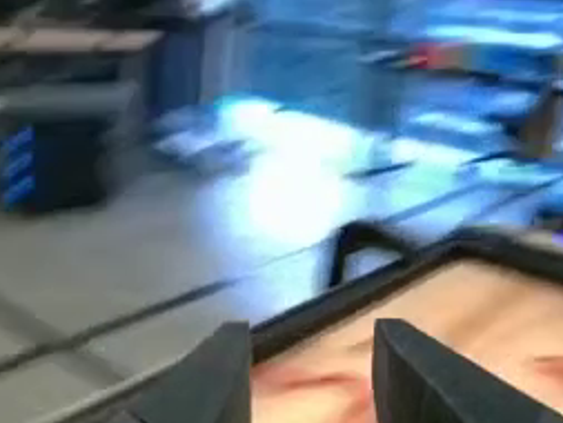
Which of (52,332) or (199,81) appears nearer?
(52,332)

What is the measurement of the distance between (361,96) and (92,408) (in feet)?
16.888

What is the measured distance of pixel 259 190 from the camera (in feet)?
14.571

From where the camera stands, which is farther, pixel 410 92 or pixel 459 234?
pixel 410 92

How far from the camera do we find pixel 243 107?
603.2 centimetres

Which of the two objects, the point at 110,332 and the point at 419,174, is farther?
the point at 419,174

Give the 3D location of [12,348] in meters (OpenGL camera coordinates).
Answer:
(-0.868, -0.441, -2.273)

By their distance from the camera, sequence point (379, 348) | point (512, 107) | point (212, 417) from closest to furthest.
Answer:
1. point (212, 417)
2. point (379, 348)
3. point (512, 107)

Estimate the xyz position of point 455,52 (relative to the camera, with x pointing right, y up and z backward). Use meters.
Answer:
(1.142, 1.050, -4.840)

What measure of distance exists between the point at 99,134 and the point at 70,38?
49.2cm

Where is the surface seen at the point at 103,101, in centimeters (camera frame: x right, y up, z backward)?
(-94.7, 58.2, -380.1)

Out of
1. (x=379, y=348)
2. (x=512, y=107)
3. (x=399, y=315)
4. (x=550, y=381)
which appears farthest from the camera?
(x=512, y=107)

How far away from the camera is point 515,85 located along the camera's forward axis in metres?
4.592

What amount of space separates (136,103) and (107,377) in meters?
2.317

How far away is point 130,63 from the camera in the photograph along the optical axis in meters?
4.229

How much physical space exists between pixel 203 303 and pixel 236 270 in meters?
0.406

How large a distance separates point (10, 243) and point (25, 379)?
1.217 metres

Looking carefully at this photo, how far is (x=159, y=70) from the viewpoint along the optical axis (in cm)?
489.1

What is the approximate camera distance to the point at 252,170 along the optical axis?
486.0 centimetres

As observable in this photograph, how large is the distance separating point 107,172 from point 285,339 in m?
3.352

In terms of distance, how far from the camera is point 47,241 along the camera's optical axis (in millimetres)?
3253

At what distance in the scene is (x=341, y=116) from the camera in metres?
5.548

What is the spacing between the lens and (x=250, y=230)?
3673mm
